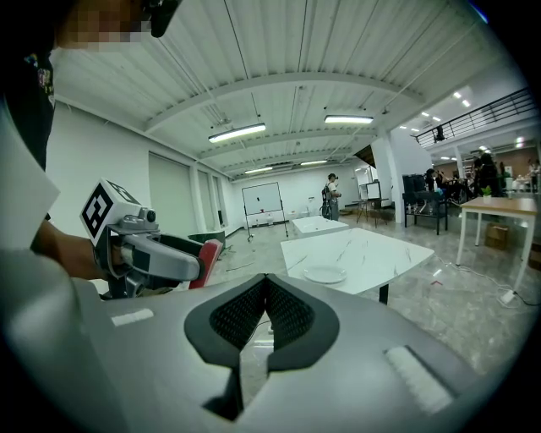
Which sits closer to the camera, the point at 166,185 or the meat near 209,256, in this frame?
meat near 209,256

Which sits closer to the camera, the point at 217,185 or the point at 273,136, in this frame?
point at 273,136

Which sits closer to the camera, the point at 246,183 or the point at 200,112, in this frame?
point at 200,112

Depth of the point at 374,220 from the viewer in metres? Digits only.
3.6

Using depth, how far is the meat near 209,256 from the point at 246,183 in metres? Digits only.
5.2

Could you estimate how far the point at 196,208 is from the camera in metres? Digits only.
3.6

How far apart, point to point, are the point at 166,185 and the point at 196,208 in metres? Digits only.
1.2

